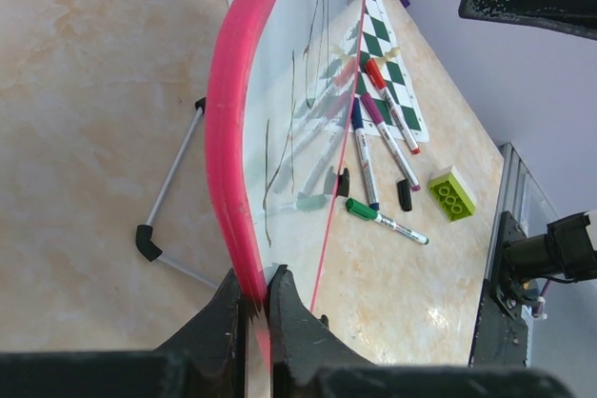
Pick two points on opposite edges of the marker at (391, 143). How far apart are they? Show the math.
Real span ~ 13.9 cm
Endpoints: (364, 94), (417, 190)
Span in the image = sqrt((417 - 364)**2 + (190 - 94)**2) = 110 px
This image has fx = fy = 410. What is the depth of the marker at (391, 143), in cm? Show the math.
Depth = focal length * real span / span in the image = 410 * 13.9 / 110 = 51.8 cm
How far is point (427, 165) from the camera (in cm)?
57.7
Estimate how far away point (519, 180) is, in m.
0.800
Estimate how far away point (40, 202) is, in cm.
25.0
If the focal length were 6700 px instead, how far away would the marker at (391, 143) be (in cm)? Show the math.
Depth = focal length * real span / span in the image = 6700 * 13.9 / 110 = 846.6 cm
